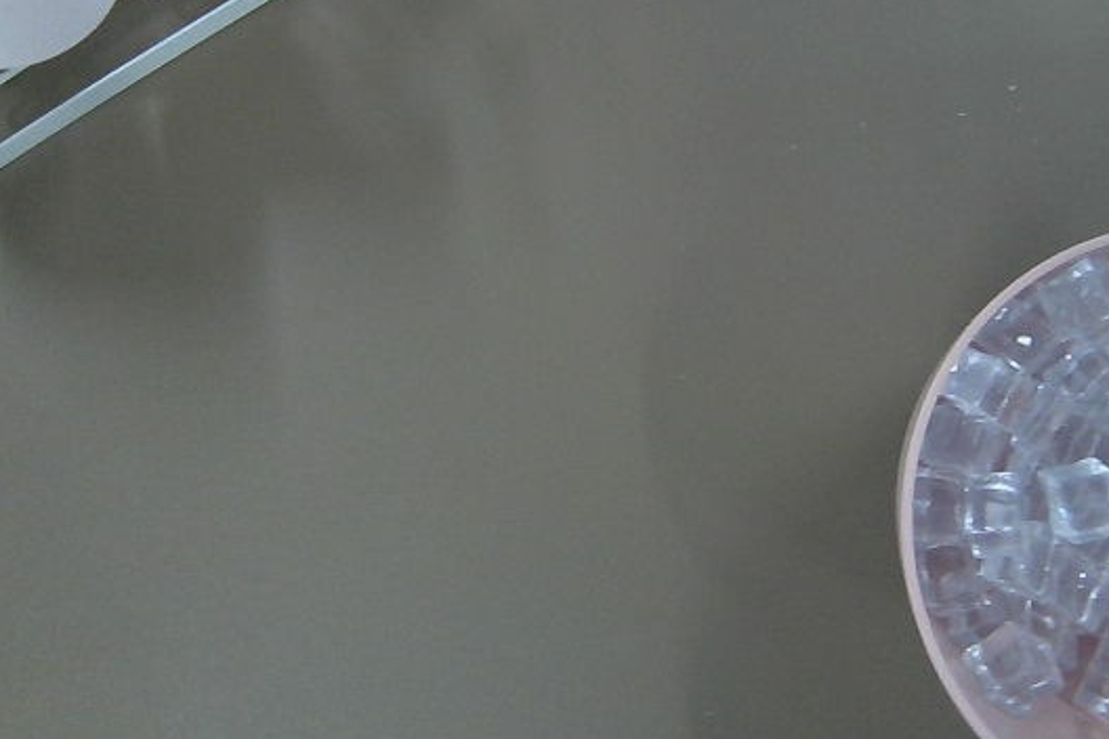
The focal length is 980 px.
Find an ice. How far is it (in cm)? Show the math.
Position in the image: (1015, 670)
Edges: (992, 634), (1037, 700)
Span in the image = √((1037 - 992)² + (700 - 634)²) = 80 px
Physical span ≈ 2.8 cm
Depth = focal length × physical span / span in the image = 980 × 2.8 / 80 = 34.3 cm
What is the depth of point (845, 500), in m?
0.40
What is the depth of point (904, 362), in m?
0.41
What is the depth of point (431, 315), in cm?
40.9
